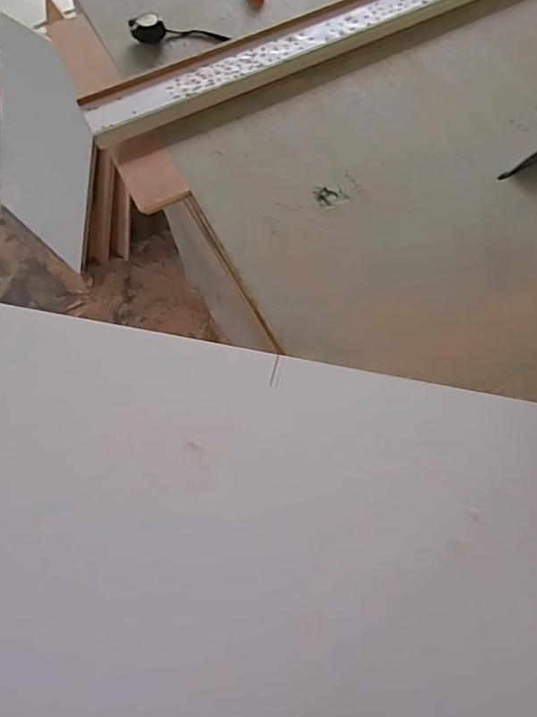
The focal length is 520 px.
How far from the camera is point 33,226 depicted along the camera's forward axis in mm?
1785

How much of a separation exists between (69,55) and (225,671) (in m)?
1.066

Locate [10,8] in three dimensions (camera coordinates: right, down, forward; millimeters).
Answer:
(-1099, -1489, 2127)

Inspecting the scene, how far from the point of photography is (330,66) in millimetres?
927

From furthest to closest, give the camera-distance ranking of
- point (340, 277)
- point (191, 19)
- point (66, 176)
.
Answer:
point (66, 176) → point (191, 19) → point (340, 277)

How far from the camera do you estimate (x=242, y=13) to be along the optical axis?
100.0 centimetres

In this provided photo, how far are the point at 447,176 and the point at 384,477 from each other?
48.3cm

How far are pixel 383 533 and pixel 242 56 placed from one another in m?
0.845

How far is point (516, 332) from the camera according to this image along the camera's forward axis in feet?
2.356

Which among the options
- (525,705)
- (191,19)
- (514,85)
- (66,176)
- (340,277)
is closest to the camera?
(525,705)

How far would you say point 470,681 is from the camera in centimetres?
59.5

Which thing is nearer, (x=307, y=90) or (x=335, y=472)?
(x=335, y=472)

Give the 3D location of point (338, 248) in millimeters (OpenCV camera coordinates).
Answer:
(108, -169, 785)

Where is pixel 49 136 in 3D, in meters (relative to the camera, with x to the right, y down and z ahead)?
(-0.694, -0.705, 1.609)

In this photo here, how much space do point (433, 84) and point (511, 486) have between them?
0.694 meters

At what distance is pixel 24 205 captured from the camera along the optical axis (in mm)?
1768

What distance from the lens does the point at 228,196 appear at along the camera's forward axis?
82.3 centimetres

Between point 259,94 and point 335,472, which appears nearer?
point 335,472

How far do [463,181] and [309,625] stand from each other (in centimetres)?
67.7

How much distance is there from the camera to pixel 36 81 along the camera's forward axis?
151.5 centimetres

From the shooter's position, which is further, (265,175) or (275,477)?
(265,175)

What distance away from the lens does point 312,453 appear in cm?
69.8

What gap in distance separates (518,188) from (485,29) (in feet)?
1.300
